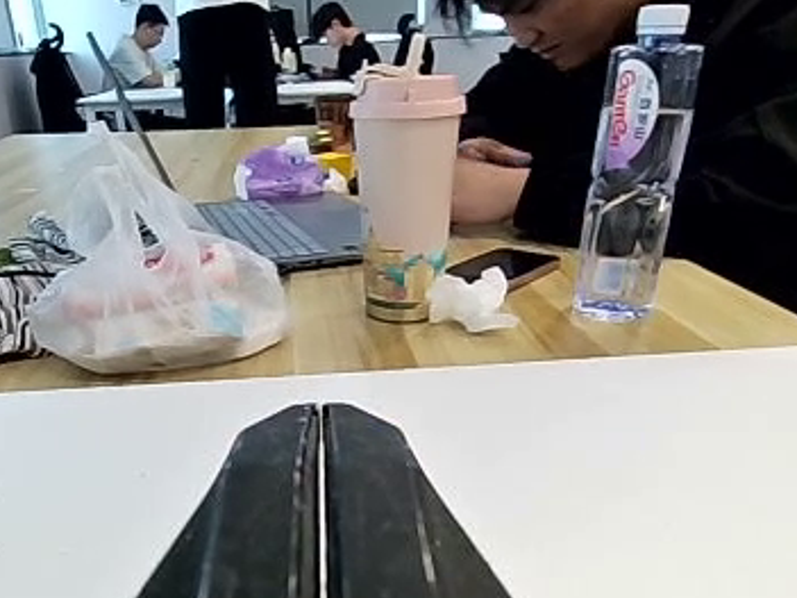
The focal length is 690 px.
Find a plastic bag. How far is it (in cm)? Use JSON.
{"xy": [162, 296], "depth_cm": 48.0}
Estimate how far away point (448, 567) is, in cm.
6.5
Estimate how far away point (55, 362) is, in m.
0.51
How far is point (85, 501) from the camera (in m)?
0.33
